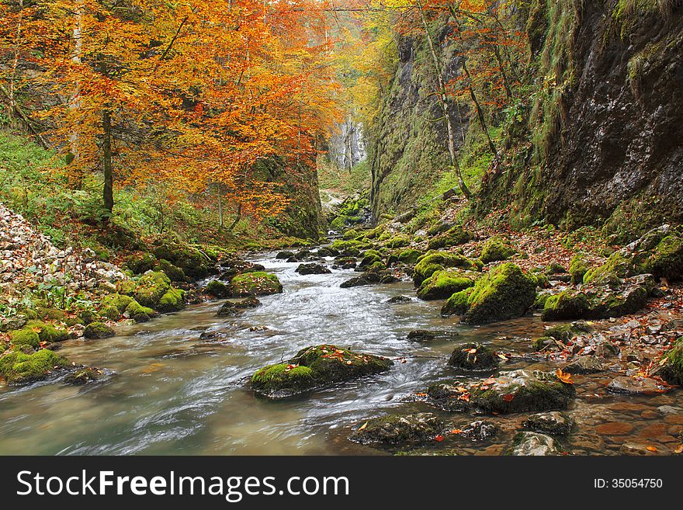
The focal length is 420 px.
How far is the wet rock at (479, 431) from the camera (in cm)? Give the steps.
Endpoints: (459, 429), (499, 429)
True size ≈ 31.6 cm
Size in the image = 499 - 459 = 40 px
Distance from the camera = focal length * true size / size in the image = 420 * 31.6 / 40 = 331.8 cm
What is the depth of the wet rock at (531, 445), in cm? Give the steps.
Endpoints: (505, 451), (559, 451)
True size ≈ 37.5 cm
Size in the image = 559 - 505 = 54 px
Distance from the camera = focal length * true size / size in the image = 420 * 37.5 / 54 = 291.7 cm
